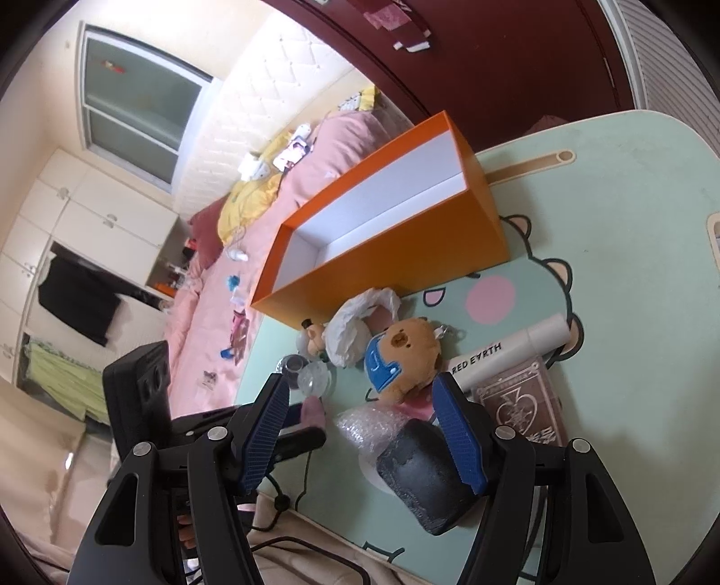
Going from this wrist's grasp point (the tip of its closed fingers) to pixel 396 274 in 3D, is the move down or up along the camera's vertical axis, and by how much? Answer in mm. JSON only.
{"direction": "up", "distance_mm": 59}

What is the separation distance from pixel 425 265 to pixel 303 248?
200 millimetres

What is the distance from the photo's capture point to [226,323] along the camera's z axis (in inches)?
29.44

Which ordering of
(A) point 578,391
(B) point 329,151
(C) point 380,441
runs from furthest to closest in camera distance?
(B) point 329,151 → (C) point 380,441 → (A) point 578,391

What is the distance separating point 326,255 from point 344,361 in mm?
174

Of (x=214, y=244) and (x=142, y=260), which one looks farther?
(x=142, y=260)

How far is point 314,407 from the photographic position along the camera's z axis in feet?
0.702

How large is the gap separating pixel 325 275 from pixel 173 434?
6.81 inches

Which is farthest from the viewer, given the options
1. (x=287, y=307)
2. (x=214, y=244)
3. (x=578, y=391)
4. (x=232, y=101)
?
(x=214, y=244)

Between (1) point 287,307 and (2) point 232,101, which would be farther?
(2) point 232,101

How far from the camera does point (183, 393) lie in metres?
0.903

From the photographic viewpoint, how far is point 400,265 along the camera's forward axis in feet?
0.612

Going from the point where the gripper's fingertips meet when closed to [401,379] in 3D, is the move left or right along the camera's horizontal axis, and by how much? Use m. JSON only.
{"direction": "right", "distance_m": 0.022}

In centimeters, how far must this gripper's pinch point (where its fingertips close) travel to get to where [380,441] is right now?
4.5

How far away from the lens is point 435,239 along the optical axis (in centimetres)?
16.1

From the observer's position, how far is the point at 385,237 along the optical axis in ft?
0.545

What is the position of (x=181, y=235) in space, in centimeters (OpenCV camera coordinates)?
(-145.5, -58.1, 186.6)

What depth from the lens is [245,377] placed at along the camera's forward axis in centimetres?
37.3

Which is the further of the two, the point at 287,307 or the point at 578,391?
the point at 287,307

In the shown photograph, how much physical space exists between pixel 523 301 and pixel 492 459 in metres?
0.112

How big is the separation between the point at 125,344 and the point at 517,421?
7.278ft

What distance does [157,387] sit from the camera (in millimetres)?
147

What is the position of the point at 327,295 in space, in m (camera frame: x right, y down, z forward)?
(-0.027, -0.009, 0.230)

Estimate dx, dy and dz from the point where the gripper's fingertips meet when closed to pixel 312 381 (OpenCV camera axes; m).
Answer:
(-0.044, 0.030, 0.107)

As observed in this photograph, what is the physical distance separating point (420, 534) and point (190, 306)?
5.215 feet

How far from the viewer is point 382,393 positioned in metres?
0.159

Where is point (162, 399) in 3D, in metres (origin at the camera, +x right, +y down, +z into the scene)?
(-0.141, 0.066, 0.152)
